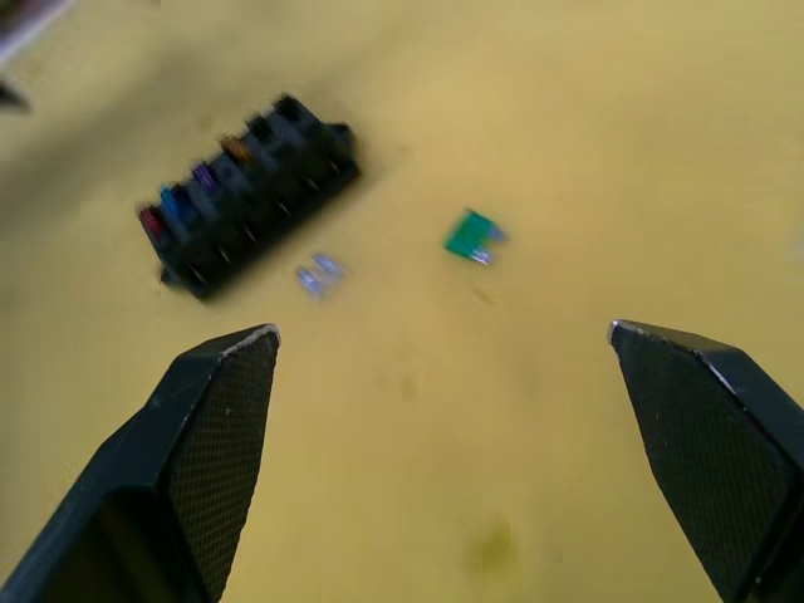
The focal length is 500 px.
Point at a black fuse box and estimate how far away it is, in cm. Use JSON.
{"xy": [271, 175], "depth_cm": 20.4}
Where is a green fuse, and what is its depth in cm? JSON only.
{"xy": [475, 231], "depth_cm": 18.0}
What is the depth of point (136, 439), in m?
0.061
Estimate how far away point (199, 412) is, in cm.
6.5
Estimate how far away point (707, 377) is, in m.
0.070
